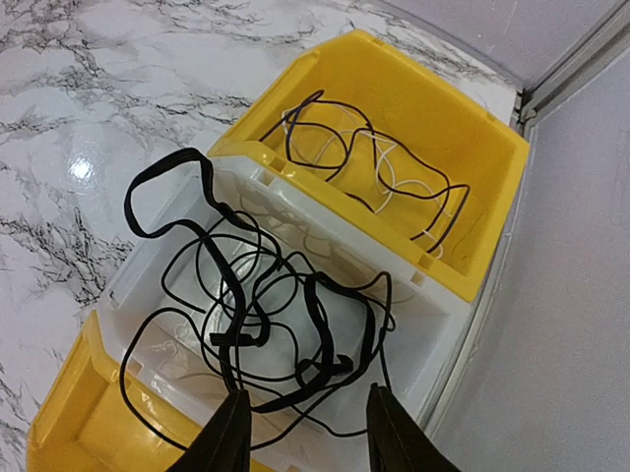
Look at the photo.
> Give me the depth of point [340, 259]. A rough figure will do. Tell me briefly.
Approximately 0.18 metres.
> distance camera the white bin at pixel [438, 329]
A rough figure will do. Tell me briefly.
0.16 metres.
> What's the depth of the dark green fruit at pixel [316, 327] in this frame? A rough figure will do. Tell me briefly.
I can't find the dark green fruit in this picture.
